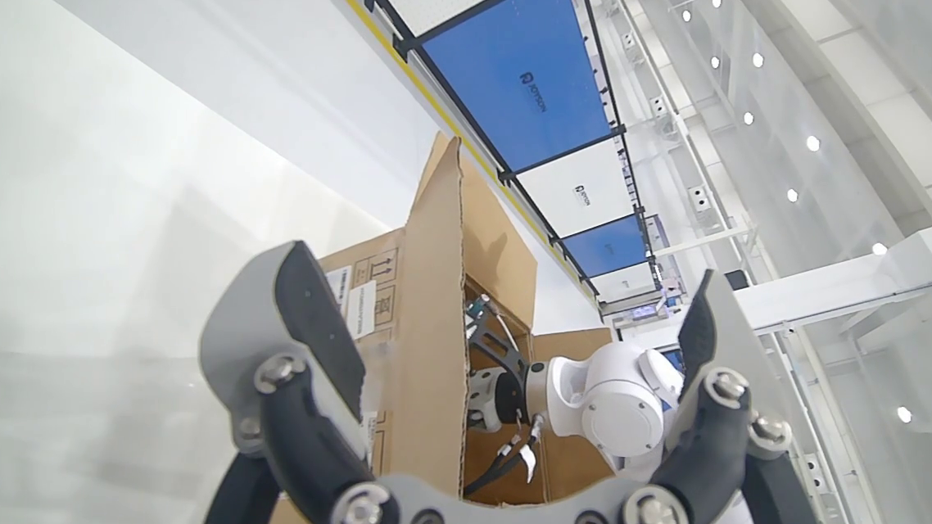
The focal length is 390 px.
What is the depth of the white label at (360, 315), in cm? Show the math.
True size ≈ 4.7 cm
Edges: (359, 338), (362, 285)
Size in the image = √((362 − 359)² + (338 − 285)²) = 53 px
Depth = focal length × true size ÷ size in the image = 390 × 4.7 ÷ 53 = 34.6 cm
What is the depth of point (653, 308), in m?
6.205
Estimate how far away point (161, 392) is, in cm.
27.9
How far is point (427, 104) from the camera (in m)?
2.490
